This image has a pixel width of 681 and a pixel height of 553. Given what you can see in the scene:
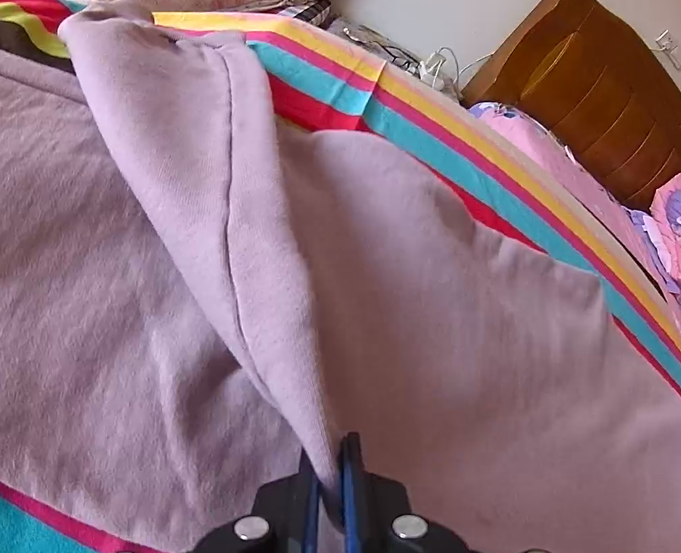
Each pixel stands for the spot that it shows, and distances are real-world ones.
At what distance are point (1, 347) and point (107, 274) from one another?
52 mm

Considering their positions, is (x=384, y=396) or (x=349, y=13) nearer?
(x=384, y=396)

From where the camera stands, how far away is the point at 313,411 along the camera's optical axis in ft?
0.355

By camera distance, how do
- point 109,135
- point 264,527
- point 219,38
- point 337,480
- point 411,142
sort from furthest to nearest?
point 411,142
point 219,38
point 109,135
point 337,480
point 264,527

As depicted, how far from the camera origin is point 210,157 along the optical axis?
0.169 metres

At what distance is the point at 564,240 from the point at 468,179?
0.510ft

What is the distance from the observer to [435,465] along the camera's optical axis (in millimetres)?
165

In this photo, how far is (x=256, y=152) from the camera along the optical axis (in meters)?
0.175

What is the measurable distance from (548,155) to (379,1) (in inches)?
32.06

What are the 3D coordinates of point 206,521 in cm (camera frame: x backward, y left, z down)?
(-11.5, 4.5, 8.0)

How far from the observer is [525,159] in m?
0.527

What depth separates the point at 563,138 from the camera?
4.515 feet

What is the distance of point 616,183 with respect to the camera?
4.775 feet

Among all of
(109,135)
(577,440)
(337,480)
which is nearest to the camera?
(337,480)

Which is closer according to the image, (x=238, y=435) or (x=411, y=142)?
(x=238, y=435)

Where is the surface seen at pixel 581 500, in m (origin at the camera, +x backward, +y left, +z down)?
(-0.191, -0.147, 0.127)

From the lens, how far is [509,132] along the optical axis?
1.127 metres

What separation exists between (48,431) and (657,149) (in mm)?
1982

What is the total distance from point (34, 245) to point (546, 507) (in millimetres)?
278

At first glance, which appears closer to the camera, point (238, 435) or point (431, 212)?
point (238, 435)

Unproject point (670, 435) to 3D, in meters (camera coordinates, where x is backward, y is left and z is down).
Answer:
(-0.275, -0.312, 0.131)

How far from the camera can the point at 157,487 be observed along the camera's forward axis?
114mm

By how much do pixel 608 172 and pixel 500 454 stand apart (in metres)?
1.708
